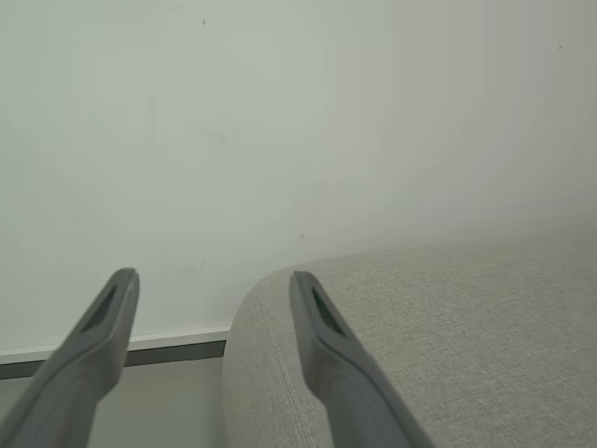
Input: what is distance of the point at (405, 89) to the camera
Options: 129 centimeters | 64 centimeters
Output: 64 centimeters
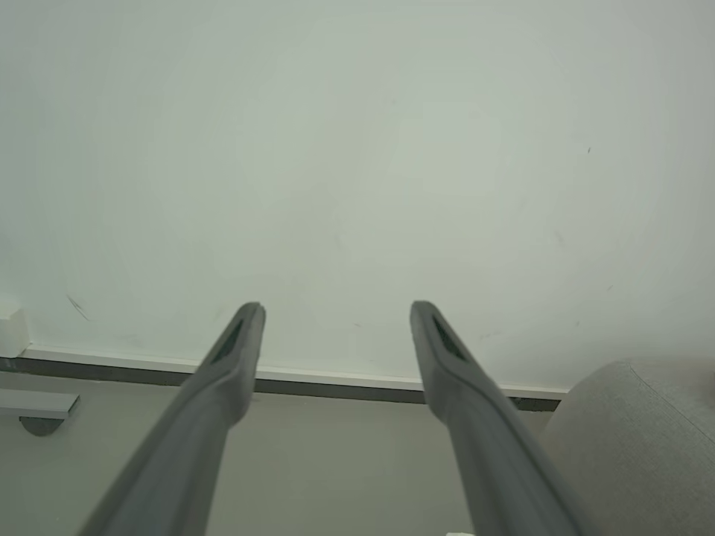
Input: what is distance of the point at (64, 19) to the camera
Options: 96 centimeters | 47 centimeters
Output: 47 centimeters
